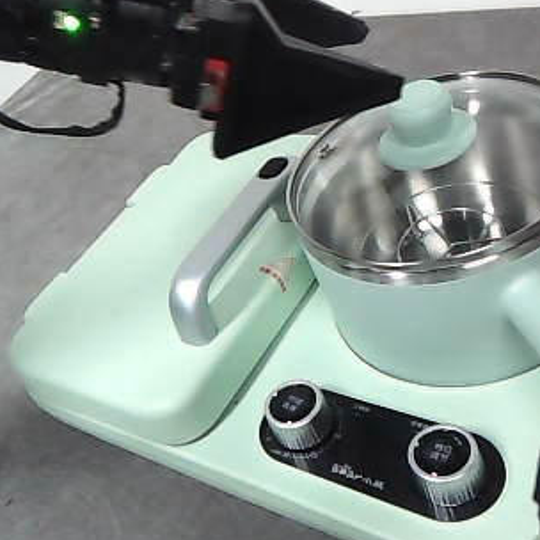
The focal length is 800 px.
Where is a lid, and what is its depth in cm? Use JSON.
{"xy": [459, 176], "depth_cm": 41.8}
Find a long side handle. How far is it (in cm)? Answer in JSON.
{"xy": [265, 194], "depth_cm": 48.7}
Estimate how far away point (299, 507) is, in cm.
41.0
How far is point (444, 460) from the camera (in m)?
0.374
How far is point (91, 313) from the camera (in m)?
0.522
